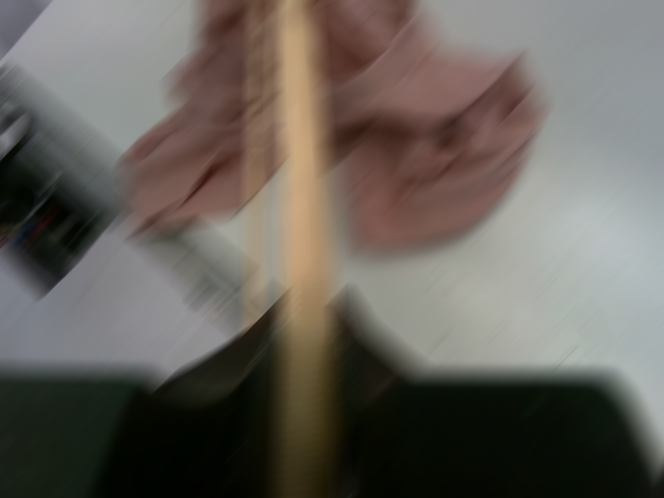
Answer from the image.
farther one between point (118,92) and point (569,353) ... Point (118,92).
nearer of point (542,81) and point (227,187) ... Point (542,81).
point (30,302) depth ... 48.4 cm.
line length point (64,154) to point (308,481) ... 62.0 cm.
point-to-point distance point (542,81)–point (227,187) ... 32.7 cm.
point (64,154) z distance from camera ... 55.6 cm.
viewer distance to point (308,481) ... 9.4 cm.
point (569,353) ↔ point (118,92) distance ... 60.3 cm.
